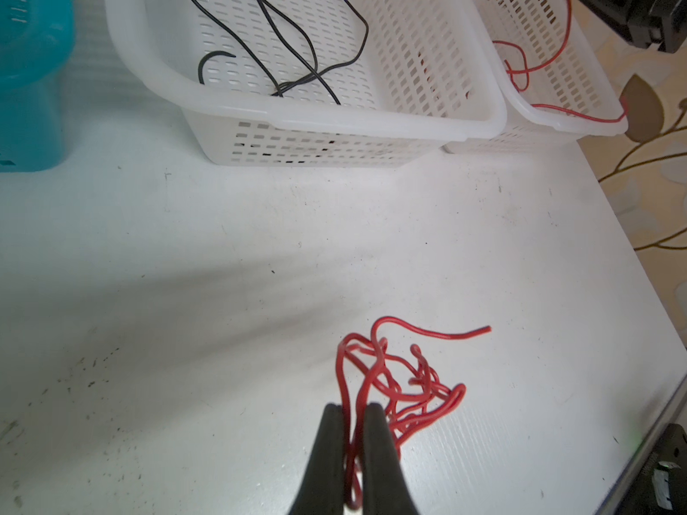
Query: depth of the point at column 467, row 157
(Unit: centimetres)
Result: around 36.9 cm
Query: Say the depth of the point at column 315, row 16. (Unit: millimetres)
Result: around 326 mm
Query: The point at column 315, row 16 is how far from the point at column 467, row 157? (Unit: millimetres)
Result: around 239 mm
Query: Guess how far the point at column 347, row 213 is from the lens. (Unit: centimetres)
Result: around 27.0 cm
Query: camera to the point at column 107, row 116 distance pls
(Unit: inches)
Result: around 8.4 in
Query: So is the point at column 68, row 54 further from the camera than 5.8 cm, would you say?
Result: yes
